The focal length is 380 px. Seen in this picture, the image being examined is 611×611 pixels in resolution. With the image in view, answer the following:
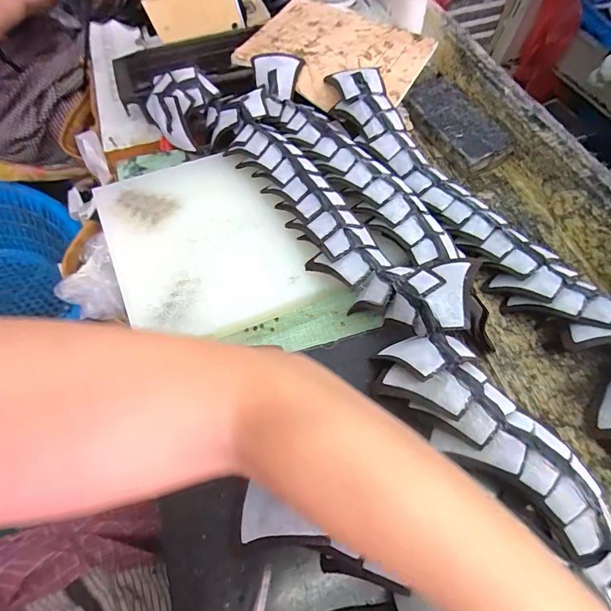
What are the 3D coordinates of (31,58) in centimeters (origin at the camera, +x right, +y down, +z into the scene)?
(-57.5, -51.7, 79.1)

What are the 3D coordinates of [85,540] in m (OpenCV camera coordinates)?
(-0.219, 0.234, 0.376)

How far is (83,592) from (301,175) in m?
0.450

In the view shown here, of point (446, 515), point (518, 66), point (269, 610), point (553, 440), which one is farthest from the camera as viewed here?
point (518, 66)

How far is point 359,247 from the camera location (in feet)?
1.255

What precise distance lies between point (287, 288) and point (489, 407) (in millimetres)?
224

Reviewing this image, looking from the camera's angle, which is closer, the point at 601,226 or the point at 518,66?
the point at 601,226

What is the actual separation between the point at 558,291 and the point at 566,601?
1.023ft

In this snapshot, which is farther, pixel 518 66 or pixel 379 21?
pixel 518 66

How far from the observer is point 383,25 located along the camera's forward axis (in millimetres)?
587

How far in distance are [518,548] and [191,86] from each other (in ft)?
1.892

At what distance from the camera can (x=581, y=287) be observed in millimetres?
385

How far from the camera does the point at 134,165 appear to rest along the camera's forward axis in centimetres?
52.6

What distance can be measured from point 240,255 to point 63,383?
12.03 inches

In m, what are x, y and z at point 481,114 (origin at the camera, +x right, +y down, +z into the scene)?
(0.253, -0.274, 0.540)

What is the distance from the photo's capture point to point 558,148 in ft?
1.531

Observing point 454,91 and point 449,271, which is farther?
point 454,91

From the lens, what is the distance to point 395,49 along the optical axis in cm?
57.4

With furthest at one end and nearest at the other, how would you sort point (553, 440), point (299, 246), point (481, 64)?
point (481, 64)
point (299, 246)
point (553, 440)

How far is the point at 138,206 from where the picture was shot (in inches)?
18.05

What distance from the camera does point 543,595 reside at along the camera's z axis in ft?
0.510

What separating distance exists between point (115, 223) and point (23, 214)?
0.450m

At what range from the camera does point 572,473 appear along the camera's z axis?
0.285m
